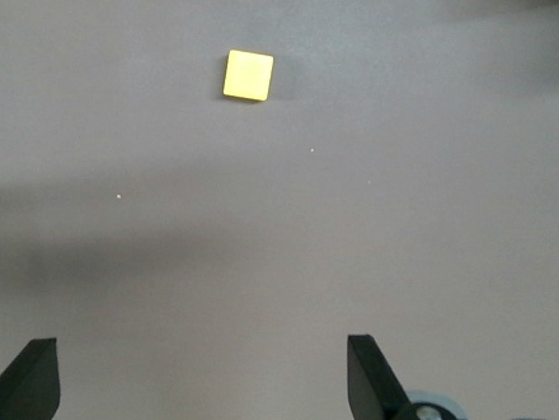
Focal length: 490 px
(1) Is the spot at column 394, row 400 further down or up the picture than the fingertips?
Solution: Down.
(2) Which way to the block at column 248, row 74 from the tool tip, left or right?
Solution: Right.
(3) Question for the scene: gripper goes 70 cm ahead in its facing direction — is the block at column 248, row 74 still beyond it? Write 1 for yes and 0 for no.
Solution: 0
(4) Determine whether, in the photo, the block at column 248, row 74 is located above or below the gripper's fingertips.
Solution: Above.
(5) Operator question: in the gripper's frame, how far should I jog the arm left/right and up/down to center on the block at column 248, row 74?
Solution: Right by 2.8 cm, up by 11.6 cm.
